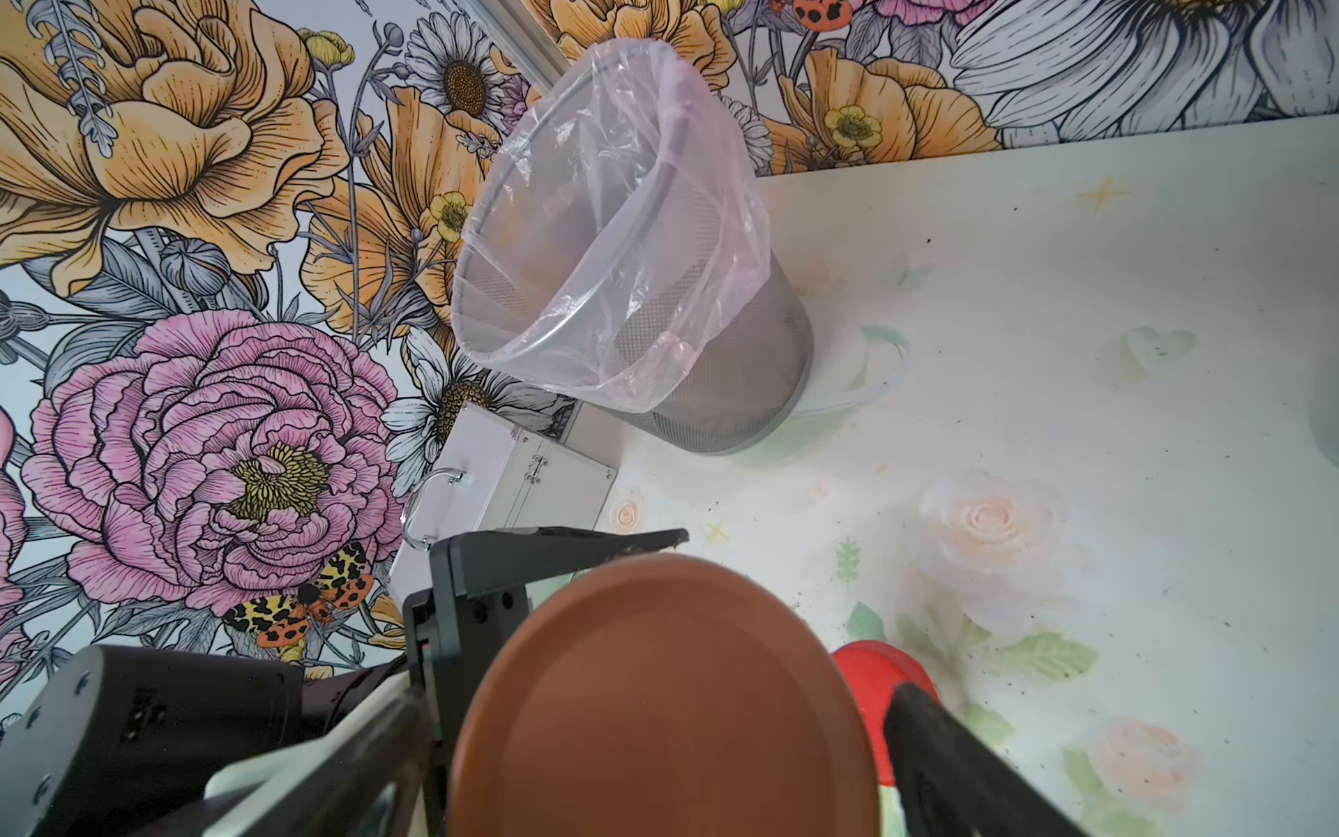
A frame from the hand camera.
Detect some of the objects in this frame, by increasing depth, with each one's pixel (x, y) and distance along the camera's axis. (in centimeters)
1. red round object: [872, 670]; 27.1 cm
2. mesh metal trash bin: [603, 260]; 28.7 cm
3. white box: [515, 476]; 52.4 cm

